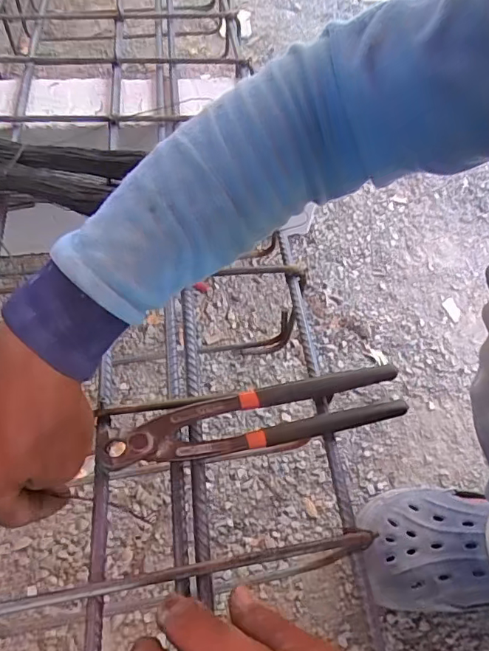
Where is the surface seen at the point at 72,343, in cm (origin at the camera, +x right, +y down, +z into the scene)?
(-8.9, 0.9, 25.6)

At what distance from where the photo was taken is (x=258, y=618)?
0.262 m

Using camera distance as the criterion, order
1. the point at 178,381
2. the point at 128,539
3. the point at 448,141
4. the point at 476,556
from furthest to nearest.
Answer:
the point at 178,381 → the point at 128,539 → the point at 476,556 → the point at 448,141

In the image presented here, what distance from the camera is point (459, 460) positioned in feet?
1.849

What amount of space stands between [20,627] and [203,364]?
318 mm

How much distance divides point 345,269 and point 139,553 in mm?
467

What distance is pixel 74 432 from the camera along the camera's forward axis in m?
0.281

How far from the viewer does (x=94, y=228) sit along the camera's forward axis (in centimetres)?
27.0

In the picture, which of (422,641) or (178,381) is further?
(178,381)

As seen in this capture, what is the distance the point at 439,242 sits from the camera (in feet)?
2.560

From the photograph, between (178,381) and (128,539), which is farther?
(178,381)

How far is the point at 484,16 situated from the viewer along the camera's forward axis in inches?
8.42

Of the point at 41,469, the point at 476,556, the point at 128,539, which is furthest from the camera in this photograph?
the point at 128,539

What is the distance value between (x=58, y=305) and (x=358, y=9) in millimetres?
1389

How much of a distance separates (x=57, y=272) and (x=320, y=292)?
18.87 inches

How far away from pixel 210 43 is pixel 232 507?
0.956 metres

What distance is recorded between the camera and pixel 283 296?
2.267 ft

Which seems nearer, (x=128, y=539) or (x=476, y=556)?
(x=476, y=556)

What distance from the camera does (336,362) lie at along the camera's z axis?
0.633m

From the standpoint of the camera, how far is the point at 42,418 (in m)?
0.264

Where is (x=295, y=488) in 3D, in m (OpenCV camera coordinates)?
(0.055, 0.175, 0.531)

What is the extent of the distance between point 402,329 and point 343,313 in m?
0.082

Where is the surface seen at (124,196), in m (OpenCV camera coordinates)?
(-0.066, -0.070, 0.271)
